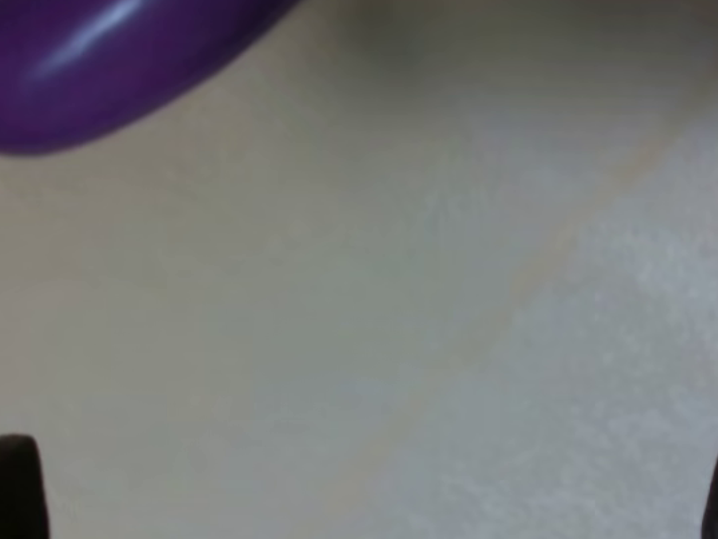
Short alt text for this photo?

Shiny purple object on pale surface

the depth at the eggplant at column 99, row 54?

6.5 inches

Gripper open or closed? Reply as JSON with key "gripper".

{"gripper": "open"}

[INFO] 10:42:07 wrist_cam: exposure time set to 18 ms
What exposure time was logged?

18 ms

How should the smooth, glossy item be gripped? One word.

Gently

